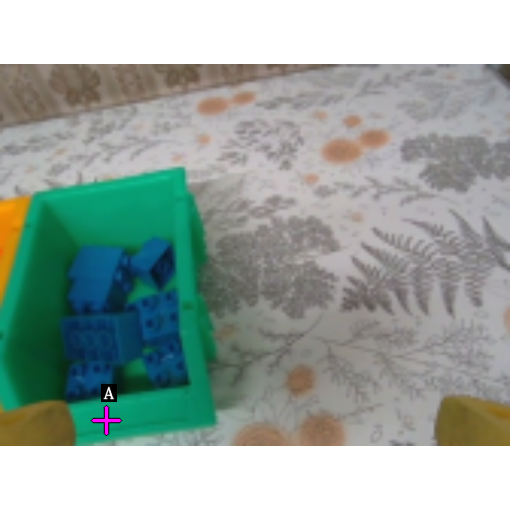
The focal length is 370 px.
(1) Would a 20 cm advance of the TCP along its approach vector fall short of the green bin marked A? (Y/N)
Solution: N.
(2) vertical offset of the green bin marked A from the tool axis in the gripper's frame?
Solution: Down 9.8 cm.
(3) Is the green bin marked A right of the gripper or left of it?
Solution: Left.
